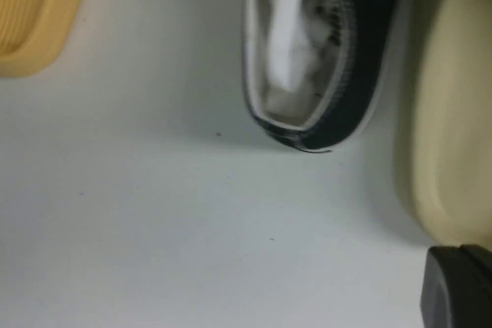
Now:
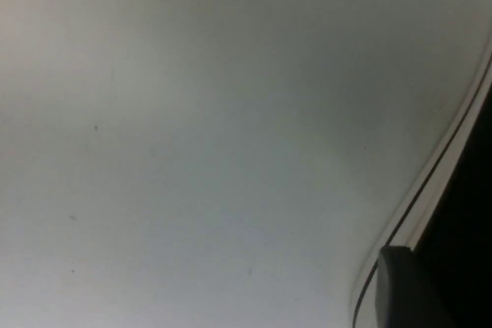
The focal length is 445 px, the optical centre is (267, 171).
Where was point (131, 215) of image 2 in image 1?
[157, 77]
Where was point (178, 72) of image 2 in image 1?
[170, 8]
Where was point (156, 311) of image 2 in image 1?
[170, 125]
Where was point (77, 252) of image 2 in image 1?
[137, 99]
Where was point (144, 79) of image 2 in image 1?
[158, 13]
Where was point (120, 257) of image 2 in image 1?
[154, 99]
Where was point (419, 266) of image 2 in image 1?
on the gripper
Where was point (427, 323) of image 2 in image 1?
on the gripper
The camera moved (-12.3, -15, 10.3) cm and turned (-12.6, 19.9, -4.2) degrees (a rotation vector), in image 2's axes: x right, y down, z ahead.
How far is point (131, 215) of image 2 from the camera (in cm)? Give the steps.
Same point in image 1: (157, 77)
Lens distortion: small
With the camera's turn undone = (157, 77) rotated by (12.6, -19.9, 4.2) degrees = (-37, -77)
Shift in y = -77 - 215 = -292 px
Pixels from centre = -77 - 171 = -248 px
Depth = (focal length * move down - pixels from centre * move ahead) / shift = (445 * (-15) - (-248) * 10.3) / (-292) = (-6675 - (-2554.4)) / (-292) = -4120.6 / (-292) = 14.1 cm
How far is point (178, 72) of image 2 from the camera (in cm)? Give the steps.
Same point in image 1: (170, 8)
Lens distortion: small
With the camera's turn undone = (170, 8) rotated by (12.6, -19.9, 4.2) degrees = (-19, -171)
Shift in y = -171 - 72 = -243 px
Pixels from centre = -171 - 171 = -342 px
Depth = (focal length * move down - pixels from centre * move ahead) / shift = (445 * (-15) - (-342) * 10.3) / (-243) = (-6675 - (-3522.6)) / (-243) = -3152.4 / (-243) = 13.0 cm
